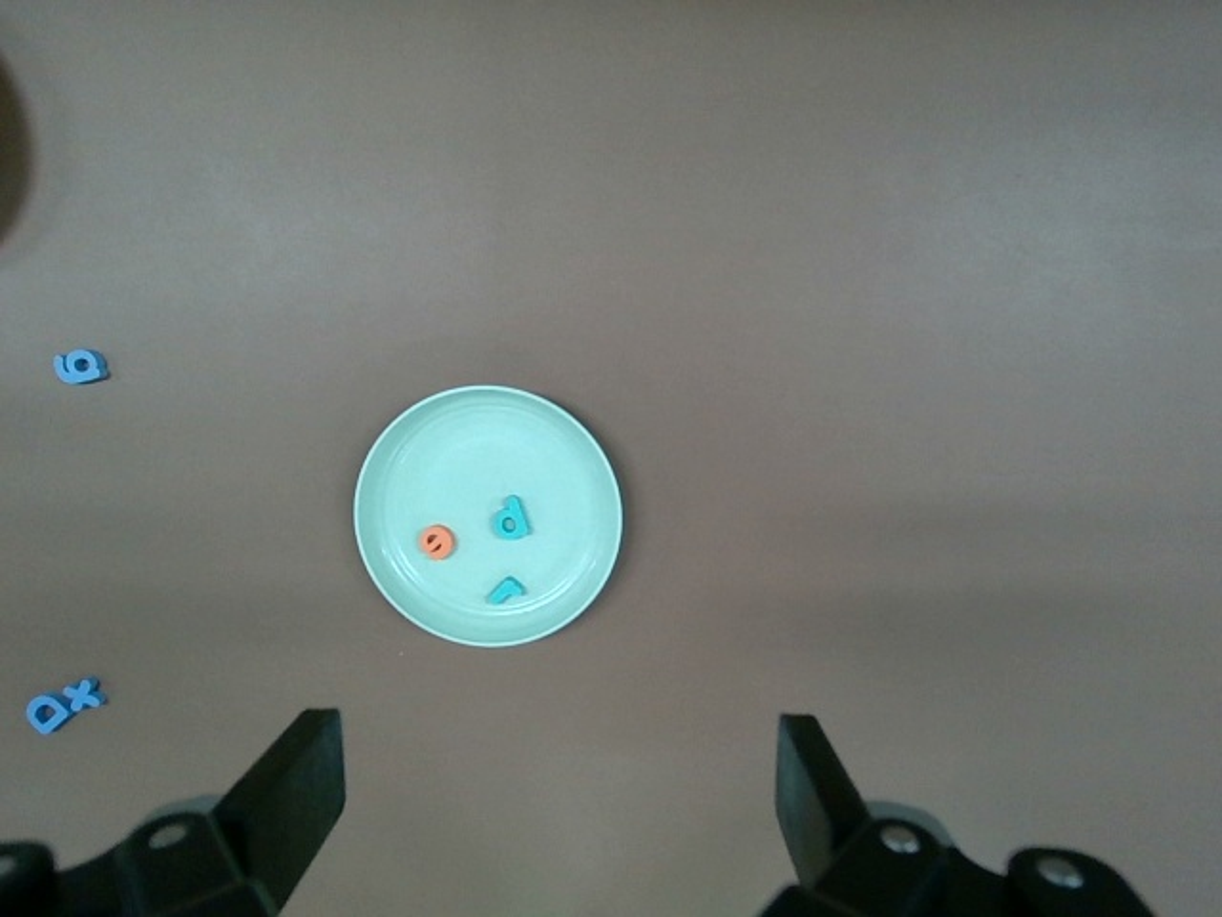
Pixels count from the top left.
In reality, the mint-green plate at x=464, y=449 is 19.9 centimeters wide.
